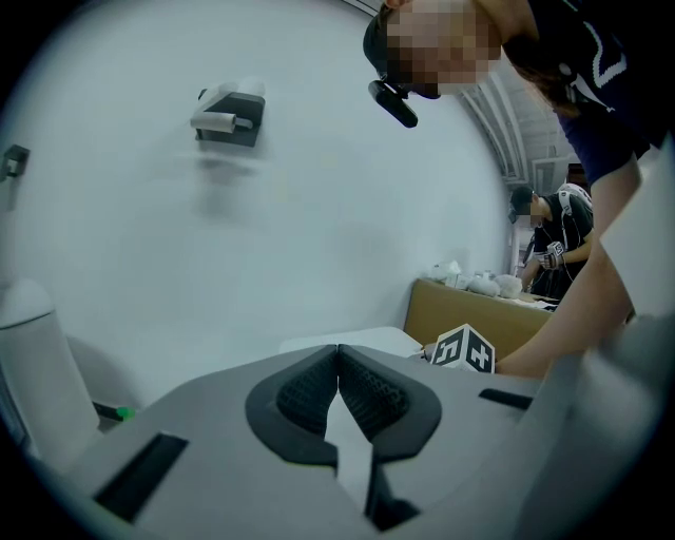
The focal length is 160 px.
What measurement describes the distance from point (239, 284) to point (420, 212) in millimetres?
795

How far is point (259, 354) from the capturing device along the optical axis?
0.45 m

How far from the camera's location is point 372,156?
543mm

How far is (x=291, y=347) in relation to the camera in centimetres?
36.4

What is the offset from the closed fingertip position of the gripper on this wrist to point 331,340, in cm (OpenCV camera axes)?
(-2.3, 15.2, 31.3)

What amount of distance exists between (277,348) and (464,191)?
145.0 centimetres

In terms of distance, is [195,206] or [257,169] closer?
[195,206]

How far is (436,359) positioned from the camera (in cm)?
18.4

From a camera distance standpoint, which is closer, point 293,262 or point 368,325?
point 293,262

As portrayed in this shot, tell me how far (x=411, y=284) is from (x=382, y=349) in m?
0.44

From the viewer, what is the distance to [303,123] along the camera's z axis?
413 mm

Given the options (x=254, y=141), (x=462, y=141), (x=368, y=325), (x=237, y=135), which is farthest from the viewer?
(x=462, y=141)

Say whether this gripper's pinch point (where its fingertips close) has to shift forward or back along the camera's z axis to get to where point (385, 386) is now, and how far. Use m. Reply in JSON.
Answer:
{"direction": "back", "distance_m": 0.049}

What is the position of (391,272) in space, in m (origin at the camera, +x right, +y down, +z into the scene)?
(0.234, 0.024, 0.661)

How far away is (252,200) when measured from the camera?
395 mm

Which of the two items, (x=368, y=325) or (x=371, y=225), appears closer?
(x=371, y=225)

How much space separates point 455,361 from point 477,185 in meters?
1.63

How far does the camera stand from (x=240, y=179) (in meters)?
0.37

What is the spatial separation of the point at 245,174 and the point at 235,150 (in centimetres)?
8.4

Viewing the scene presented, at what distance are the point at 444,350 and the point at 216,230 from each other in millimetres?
549

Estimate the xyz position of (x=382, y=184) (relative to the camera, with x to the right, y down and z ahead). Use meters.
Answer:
(0.179, -0.328, 0.577)

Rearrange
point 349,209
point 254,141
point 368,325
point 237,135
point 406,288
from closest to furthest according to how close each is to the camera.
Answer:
1. point 237,135
2. point 254,141
3. point 349,209
4. point 368,325
5. point 406,288

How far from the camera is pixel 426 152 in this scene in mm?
684

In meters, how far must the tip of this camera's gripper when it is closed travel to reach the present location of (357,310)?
0.51

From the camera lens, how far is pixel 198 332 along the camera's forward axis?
1.179 feet

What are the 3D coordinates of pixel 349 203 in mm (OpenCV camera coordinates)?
(43, -221, 526)

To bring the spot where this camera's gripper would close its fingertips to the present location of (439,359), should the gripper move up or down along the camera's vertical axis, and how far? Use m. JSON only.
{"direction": "down", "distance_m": 0.073}
